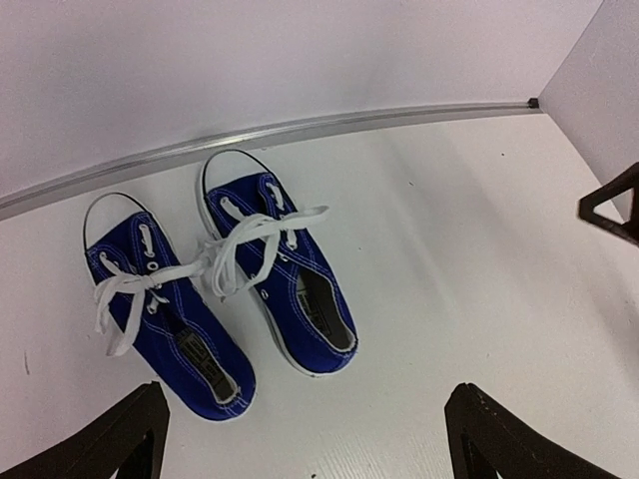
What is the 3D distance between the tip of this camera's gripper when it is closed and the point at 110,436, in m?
0.06

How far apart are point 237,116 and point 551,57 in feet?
2.08

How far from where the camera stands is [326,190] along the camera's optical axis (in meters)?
0.39

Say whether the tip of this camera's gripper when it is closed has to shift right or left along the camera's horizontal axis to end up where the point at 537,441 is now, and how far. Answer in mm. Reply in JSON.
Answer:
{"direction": "right", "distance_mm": 51}

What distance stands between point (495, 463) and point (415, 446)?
0.25 meters

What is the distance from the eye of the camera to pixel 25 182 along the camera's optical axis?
0.34 m

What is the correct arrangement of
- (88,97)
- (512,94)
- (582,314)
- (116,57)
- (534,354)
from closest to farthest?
(116,57), (88,97), (534,354), (582,314), (512,94)

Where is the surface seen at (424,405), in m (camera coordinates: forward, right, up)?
(0.287, 0.110, -0.166)

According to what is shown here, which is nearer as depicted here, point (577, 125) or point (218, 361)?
point (218, 361)

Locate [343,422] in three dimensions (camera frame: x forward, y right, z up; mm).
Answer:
(272, 30, -169)

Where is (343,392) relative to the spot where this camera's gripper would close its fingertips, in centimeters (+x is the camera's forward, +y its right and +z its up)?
(19.2, 3.0, -9.3)

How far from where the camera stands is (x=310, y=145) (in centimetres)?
42.5

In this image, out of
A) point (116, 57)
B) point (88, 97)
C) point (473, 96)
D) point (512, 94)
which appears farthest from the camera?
point (512, 94)

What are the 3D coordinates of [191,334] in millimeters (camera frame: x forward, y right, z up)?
(237, -90, -76)

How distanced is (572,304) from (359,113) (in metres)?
0.42

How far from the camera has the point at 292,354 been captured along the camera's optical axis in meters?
0.27

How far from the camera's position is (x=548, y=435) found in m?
0.28

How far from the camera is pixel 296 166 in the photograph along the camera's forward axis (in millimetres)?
404

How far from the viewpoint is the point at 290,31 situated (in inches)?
13.29

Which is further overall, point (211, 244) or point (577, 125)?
point (577, 125)

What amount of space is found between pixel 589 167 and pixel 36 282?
951 mm

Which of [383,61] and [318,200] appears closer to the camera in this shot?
[318,200]

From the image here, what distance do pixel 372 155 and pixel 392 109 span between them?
0.13 meters

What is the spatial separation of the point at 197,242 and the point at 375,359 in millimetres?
213

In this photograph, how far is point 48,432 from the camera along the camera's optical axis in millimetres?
215

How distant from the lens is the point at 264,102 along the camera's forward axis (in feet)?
1.37

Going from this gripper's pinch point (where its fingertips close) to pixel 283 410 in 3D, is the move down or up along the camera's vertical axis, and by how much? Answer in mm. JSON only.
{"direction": "down", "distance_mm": 104}
